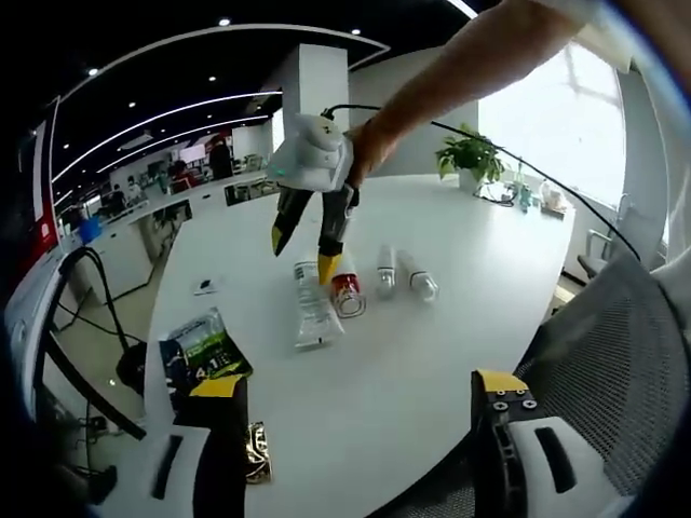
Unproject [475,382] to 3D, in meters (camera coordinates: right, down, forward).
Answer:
(0.062, 0.057, 0.096)

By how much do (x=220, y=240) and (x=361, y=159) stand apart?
483mm

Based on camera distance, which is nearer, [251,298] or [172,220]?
[251,298]

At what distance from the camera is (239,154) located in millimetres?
4769

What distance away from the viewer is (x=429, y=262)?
39.8 cm

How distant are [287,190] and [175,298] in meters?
0.286

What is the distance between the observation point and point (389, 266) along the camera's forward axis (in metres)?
0.357

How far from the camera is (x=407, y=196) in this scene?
851mm

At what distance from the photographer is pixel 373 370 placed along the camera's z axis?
0.215m

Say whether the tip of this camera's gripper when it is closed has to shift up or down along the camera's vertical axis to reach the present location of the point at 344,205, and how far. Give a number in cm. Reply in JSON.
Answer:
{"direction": "up", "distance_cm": 13.0}

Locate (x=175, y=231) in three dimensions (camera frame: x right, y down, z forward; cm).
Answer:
(-280.1, -62.9, 268.8)

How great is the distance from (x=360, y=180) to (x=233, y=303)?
253 mm

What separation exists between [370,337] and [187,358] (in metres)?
0.232

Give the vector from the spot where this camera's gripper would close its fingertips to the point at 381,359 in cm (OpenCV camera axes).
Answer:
(3.0, 4.2, 10.2)

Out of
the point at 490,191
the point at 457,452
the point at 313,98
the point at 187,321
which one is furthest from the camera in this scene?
the point at 313,98

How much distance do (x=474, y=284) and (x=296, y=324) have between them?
0.909ft

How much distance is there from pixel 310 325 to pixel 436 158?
46.69 inches

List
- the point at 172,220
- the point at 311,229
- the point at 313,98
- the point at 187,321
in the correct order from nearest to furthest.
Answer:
the point at 187,321
the point at 311,229
the point at 313,98
the point at 172,220

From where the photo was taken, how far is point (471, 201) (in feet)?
2.757

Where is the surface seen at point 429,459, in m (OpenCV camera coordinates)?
(0.059, 0.150, 0.130)

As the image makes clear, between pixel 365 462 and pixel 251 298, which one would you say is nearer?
pixel 365 462

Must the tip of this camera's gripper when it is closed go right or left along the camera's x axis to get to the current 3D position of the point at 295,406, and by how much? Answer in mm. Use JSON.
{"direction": "left", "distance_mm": 53}

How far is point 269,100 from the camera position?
414.6cm

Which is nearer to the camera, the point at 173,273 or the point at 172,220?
the point at 173,273

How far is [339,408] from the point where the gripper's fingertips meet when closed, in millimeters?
91

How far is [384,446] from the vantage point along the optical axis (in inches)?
5.71

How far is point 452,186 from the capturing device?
1.132 m
